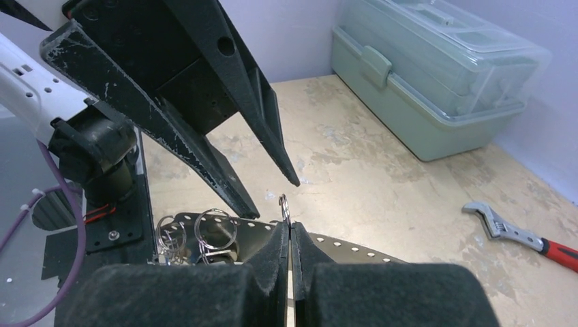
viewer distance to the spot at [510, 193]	54.9cm.
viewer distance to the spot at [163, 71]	14.7cm.
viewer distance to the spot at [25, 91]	32.0cm.
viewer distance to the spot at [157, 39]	13.8cm.
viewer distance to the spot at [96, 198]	41.5cm.
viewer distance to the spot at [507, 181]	57.0cm.
